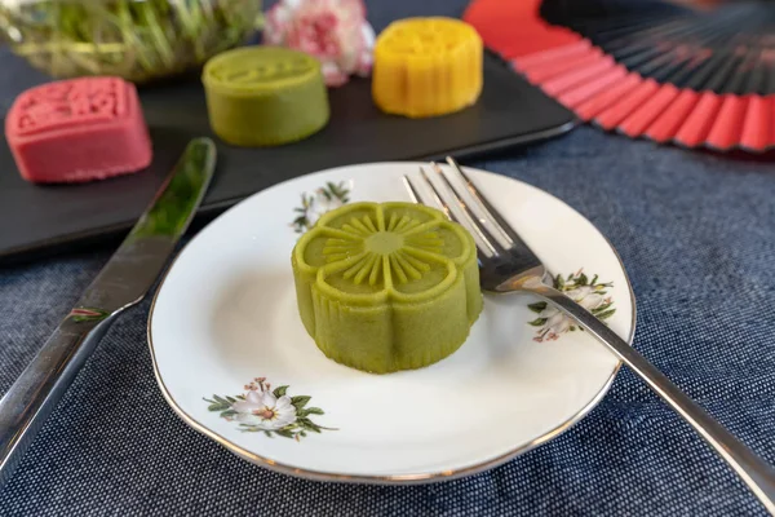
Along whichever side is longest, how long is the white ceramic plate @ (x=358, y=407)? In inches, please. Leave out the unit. 5.8
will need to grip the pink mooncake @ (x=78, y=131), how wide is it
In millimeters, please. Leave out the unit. 59
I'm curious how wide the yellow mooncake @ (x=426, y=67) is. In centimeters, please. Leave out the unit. 5.2
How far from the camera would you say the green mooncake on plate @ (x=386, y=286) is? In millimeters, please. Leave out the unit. 332
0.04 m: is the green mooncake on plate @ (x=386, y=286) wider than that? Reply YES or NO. YES.
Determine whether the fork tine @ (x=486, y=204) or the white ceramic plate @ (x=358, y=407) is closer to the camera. white ceramic plate
